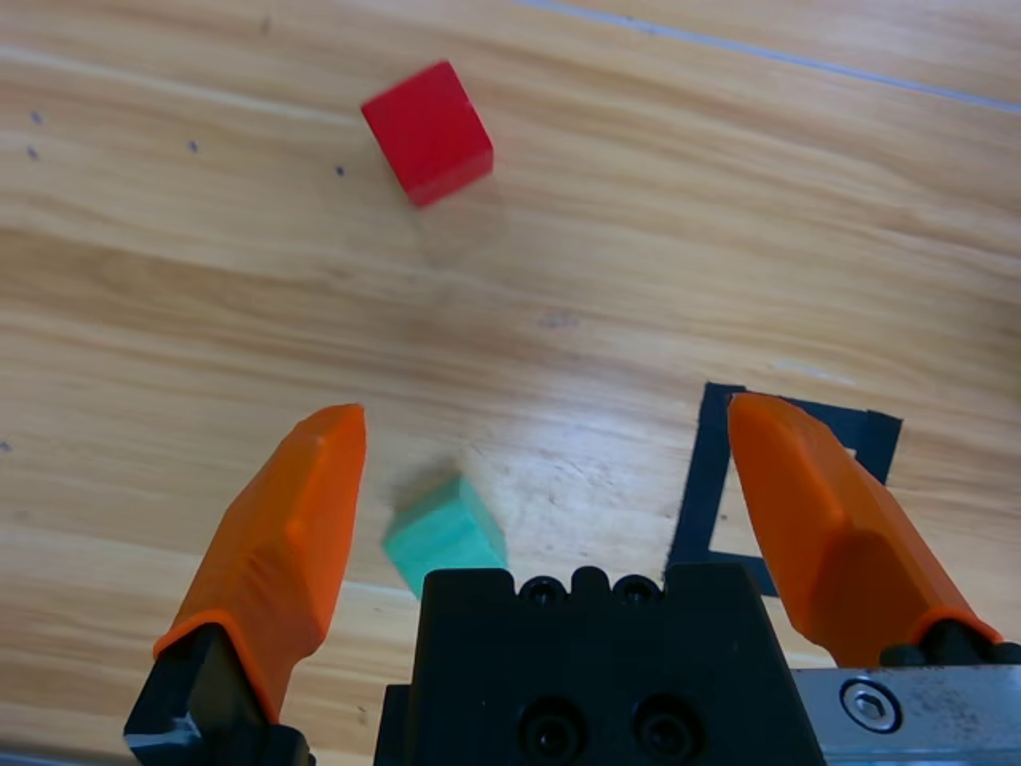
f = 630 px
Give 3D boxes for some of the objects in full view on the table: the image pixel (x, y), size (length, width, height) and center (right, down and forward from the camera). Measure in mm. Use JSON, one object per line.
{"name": "red cube", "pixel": [434, 141], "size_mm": [43, 40, 42], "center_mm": [-33, -101, 268]}

